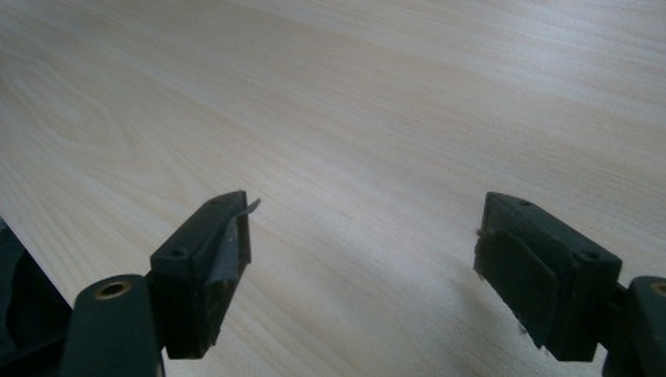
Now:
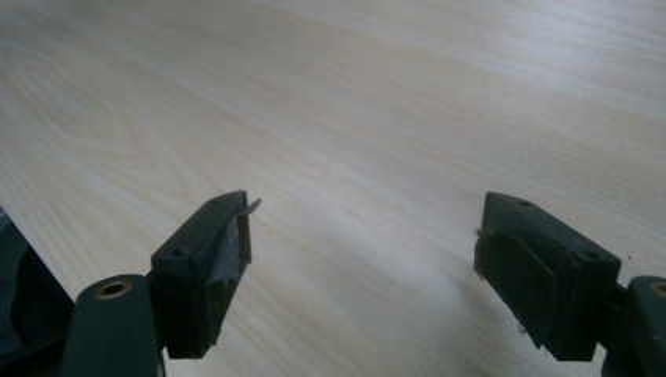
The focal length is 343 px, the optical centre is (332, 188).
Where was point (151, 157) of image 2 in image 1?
[147, 162]
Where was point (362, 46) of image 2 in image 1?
[355, 50]
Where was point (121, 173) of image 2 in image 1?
[117, 177]
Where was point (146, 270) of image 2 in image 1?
[146, 271]
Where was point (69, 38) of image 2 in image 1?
[66, 44]
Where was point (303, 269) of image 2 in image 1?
[297, 270]
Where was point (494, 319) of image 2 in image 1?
[484, 318]
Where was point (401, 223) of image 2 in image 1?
[393, 224]
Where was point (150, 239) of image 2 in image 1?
[146, 242]
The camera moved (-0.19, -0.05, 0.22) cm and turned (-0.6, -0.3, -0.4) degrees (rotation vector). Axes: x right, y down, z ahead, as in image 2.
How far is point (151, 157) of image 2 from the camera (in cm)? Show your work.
In image 1: (147, 162)
Lens distortion: small
With the camera's turn undone = (147, 162) rotated by (0.6, 0.3, 0.4) degrees = (149, 157)
Shift in x = 149 - 151 = -2 px, too small to triangulate
Depth ~ 17.7 cm
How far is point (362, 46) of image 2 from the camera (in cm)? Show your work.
In image 1: (355, 50)
Lens distortion: small
With the camera's turn undone = (355, 50) rotated by (0.6, 0.3, 0.4) degrees = (358, 46)
Shift in x = 358 - 362 = -4 px, too small to triangulate
Depth ~ 18.7 cm
